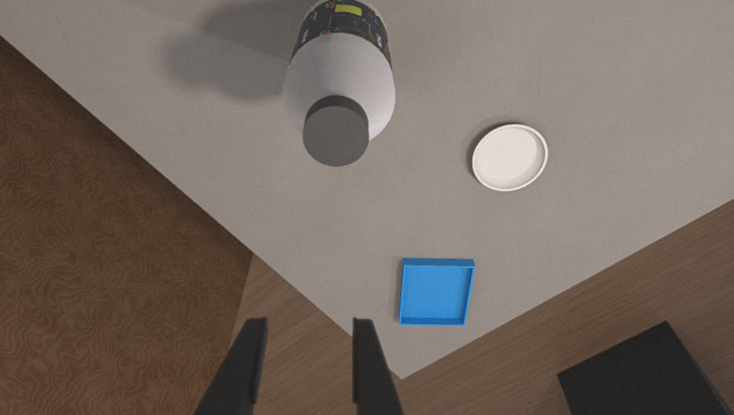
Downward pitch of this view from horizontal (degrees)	57°
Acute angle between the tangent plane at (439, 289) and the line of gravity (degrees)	90°
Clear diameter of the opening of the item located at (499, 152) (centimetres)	5.2 centimeters
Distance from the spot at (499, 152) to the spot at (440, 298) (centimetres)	15.1 centimeters
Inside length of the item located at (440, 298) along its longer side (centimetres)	6.6 centimeters
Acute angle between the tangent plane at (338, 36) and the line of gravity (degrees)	0°
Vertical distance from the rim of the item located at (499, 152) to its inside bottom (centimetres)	0.7 centimeters
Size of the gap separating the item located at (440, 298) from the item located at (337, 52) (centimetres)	16.5 centimeters
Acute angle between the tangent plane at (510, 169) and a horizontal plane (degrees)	0°
